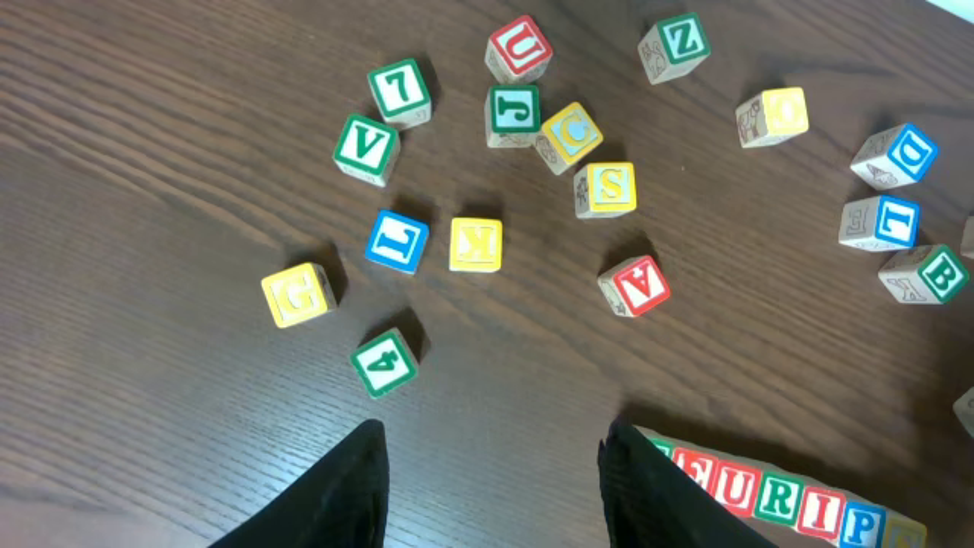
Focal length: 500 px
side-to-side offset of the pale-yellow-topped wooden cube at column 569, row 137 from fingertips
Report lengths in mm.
My estimate is 49 mm to the right.
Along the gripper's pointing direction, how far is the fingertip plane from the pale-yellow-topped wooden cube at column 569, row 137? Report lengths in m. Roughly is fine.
Still 0.24 m.
